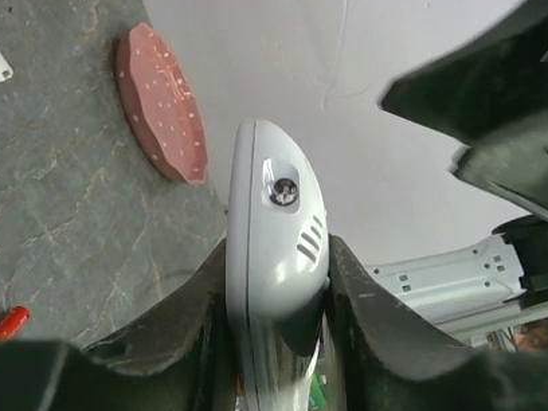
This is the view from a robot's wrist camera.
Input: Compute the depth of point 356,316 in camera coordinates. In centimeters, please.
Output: Somewhere near 9.0 cm.
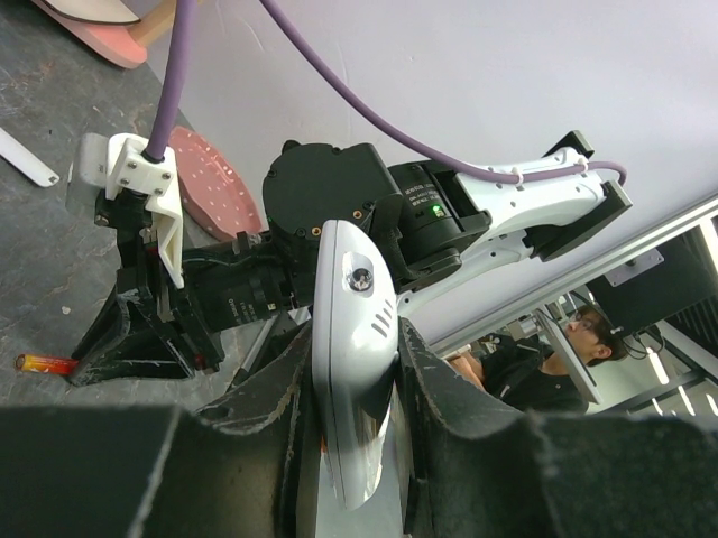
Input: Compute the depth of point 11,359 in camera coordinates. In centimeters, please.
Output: Somewhere near 27.1 cm.
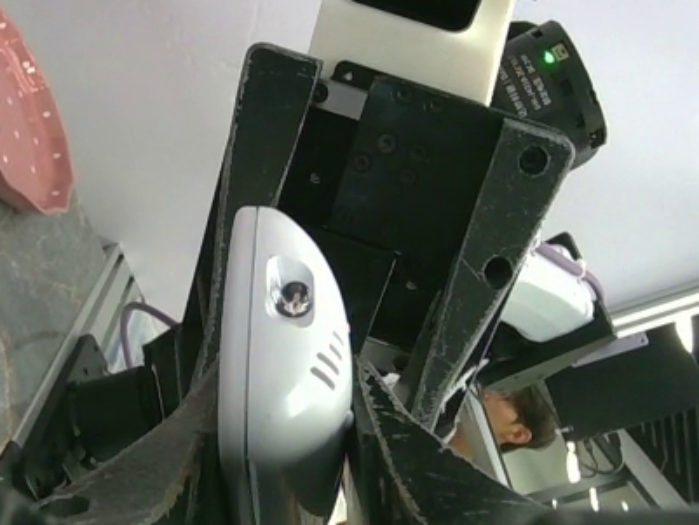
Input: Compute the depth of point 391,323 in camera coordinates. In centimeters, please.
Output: Somewhere near 22.1 cm.
